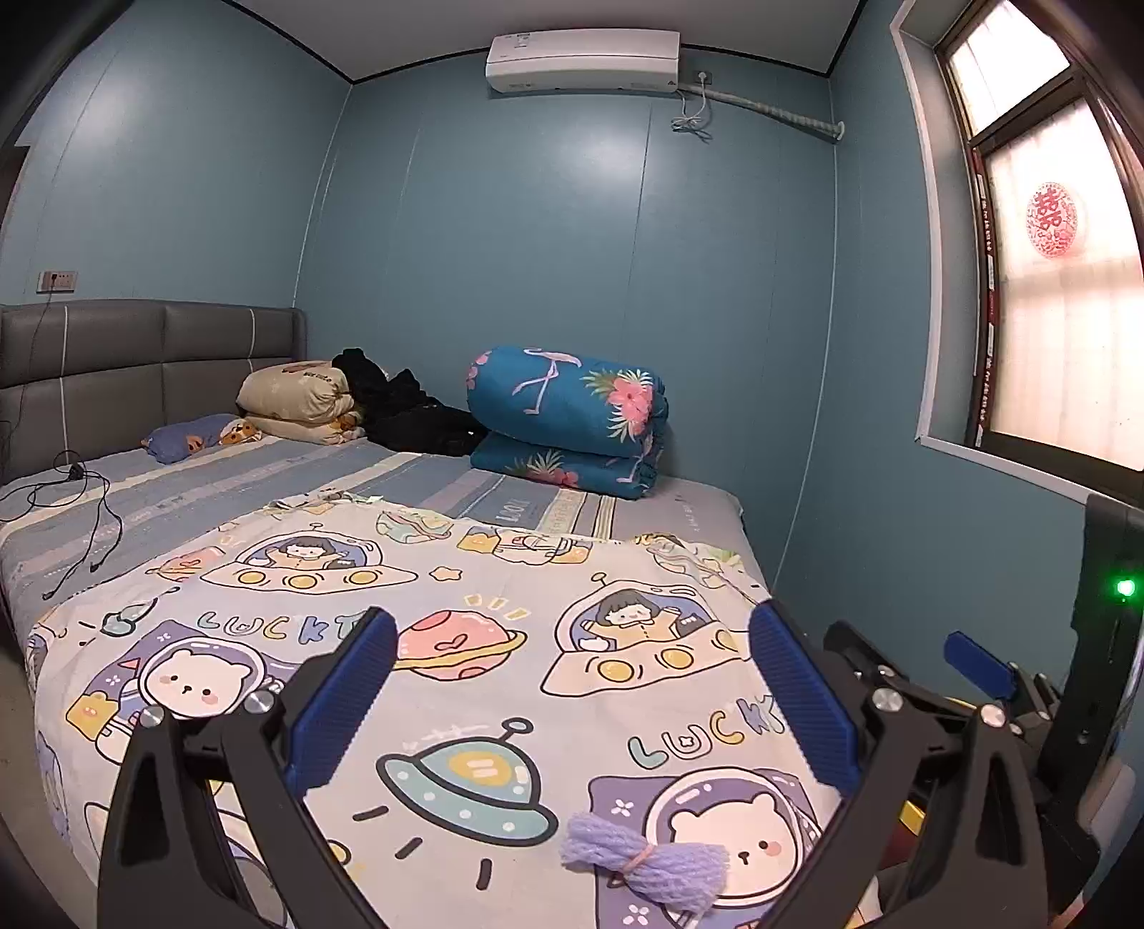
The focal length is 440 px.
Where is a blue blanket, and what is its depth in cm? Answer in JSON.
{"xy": [530, 394], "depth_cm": 132.9}
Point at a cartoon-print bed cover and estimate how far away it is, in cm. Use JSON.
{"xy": [565, 675], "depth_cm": 50.1}
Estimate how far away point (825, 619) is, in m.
1.218
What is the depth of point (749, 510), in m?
1.773
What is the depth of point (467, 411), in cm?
183.4
